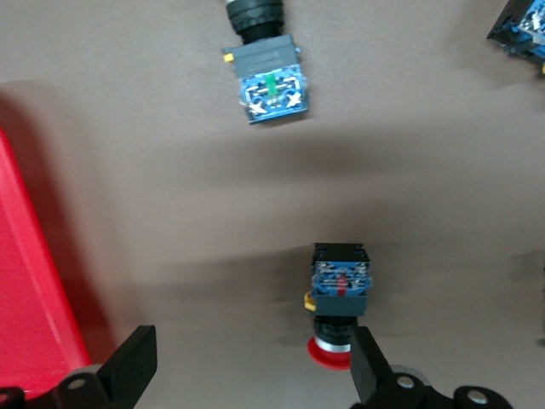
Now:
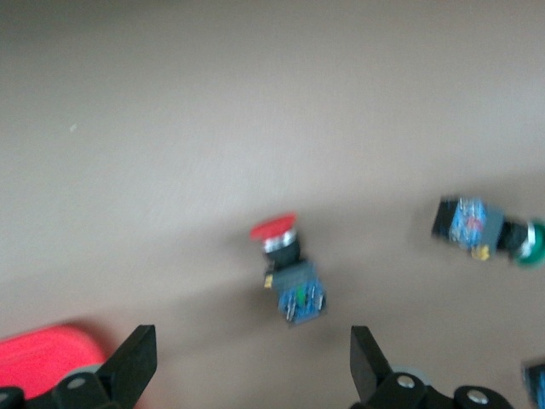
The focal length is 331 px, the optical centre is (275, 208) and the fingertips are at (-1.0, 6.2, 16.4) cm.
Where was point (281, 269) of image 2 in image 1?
[249, 42]
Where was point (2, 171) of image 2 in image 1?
out of view
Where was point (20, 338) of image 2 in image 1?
out of view
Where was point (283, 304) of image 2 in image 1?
[244, 92]
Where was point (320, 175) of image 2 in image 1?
out of view
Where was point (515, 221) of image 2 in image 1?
out of view
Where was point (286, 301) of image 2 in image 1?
[251, 87]
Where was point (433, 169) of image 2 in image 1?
out of view
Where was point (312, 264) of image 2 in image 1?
[292, 43]
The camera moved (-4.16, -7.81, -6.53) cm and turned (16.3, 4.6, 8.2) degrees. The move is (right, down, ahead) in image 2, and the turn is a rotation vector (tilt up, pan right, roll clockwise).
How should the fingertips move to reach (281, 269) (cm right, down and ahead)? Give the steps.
Same point in image 1: (249, 42)
Lens distortion: small
Corrected for the turn = (249, 42) rotated by (-16.3, -4.6, -8.2) degrees = (210, 153)
Disparity in y = 153 − 269 = -116 px
Pixels from centre = 153 − 208 = -55 px
Depth = (focal length × move down − pixels from centre × move ahead) / disparity = (331 × (-7.81) − (-55) × (-6.53)) / (-116) = (-2585.11 − 359.15) / (-116) = -2944.26 / (-116) = 25.4 cm
Right of the camera = (x − centre x) × depth / focal length = (281 − 275) × 25.4 / 331 = 0.5 cm
Down from the camera = (y − centre y) × depth / focal length = (269 − 208) × 25.4 / 331 = 4.7 cm
From the fingertips = (right, down, depth) − fingertips = (0.5, 4.7, 25.4) − (-1.0, 6.2, 16.4) = (1.5, -1.5, 9.0) cm
Between the fingers? no
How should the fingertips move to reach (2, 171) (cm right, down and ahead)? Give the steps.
Same point in image 1: out of view, so can't triangulate
Estimated depth ≈ 26.5 cm
Right of the camera = (x − centre x) × depth / focal length = (2 − 275) × 26.5 / 331 = -21.9 cm
Down from the camera = (y − centre y) × depth / focal length = (171 − 208) × 26.5 / 331 = -3.0 cm
From the fingertips = (right, down, depth) − fingertips = (-21.9, -3.0, 26.5) − (-1.0, 6.2, 16.4) = (-20.9, -9.2, 10.1) cm
Between the fingers? no
